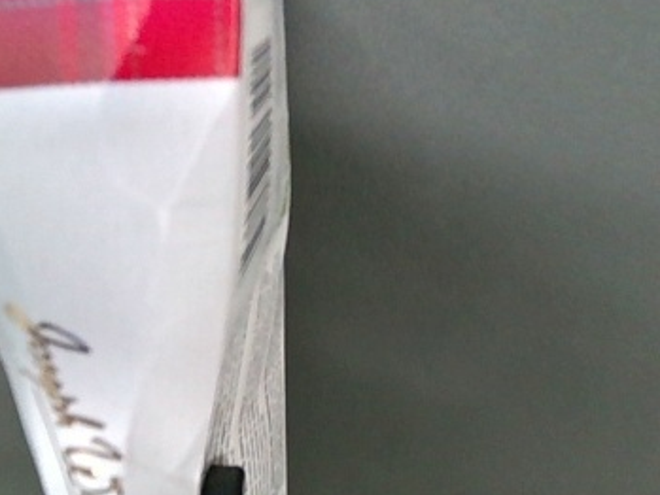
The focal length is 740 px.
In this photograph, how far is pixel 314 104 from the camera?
7.42 inches

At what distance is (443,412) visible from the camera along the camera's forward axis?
0.227 metres

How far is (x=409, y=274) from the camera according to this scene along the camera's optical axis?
208 millimetres

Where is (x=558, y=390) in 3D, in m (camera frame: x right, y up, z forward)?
(0.067, -0.042, 0.225)

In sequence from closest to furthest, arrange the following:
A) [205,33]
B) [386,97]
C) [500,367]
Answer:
[205,33], [386,97], [500,367]

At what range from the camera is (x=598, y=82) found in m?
0.189

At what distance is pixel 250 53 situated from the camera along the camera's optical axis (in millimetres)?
91

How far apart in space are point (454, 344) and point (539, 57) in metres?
0.082

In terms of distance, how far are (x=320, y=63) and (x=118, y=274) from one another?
0.368 feet

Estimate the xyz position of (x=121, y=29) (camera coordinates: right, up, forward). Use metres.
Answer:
(-0.023, 0.024, 0.078)

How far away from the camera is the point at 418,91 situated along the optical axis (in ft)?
0.618

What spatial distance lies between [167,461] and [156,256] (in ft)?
0.092

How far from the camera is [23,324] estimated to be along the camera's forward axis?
0.280 ft

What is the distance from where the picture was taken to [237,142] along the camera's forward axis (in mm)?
87

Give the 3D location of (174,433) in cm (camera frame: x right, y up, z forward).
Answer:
(-2.0, -2.5, 9.4)

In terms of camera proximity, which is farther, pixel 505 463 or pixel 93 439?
pixel 505 463

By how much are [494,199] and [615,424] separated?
0.277 ft

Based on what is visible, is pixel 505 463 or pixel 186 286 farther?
pixel 505 463

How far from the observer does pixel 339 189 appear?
198 mm

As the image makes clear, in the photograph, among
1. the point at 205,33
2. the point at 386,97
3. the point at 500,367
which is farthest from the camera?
the point at 500,367

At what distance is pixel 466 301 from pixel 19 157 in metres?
0.153

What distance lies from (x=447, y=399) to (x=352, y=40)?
0.110 m

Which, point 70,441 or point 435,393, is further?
point 435,393
